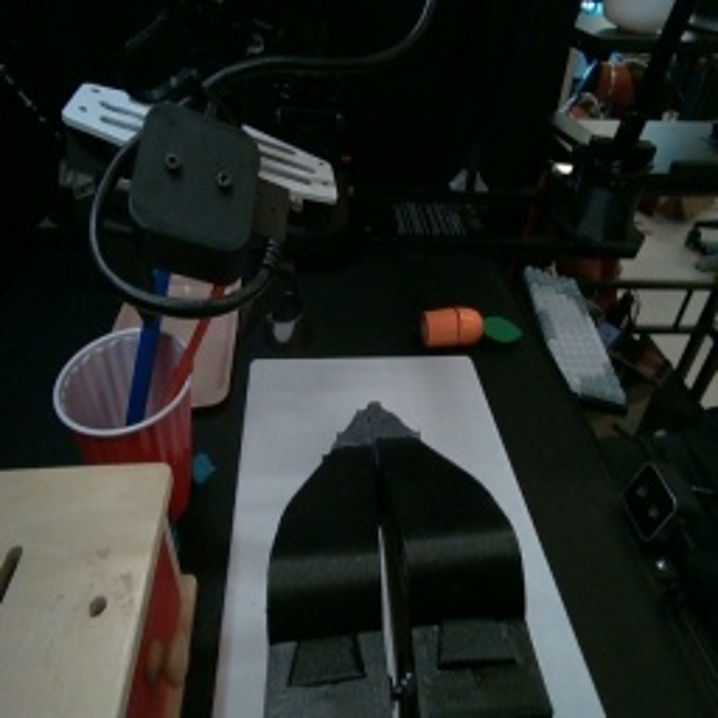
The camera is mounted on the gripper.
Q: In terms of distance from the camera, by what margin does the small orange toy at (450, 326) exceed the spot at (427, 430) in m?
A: 0.076 m
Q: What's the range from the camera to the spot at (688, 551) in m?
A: 0.364 m
